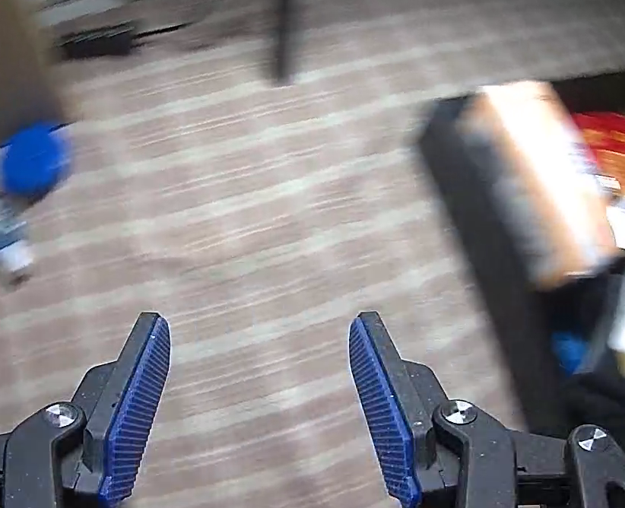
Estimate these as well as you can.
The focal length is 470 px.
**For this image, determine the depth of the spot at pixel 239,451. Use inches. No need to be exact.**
9 in

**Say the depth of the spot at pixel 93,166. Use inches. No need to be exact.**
10 in

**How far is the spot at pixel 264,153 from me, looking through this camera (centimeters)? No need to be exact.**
28 cm

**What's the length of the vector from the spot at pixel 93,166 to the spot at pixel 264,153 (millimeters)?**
105 mm

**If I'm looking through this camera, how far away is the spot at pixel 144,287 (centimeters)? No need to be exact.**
24 cm

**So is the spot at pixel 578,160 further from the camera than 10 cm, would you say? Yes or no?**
yes

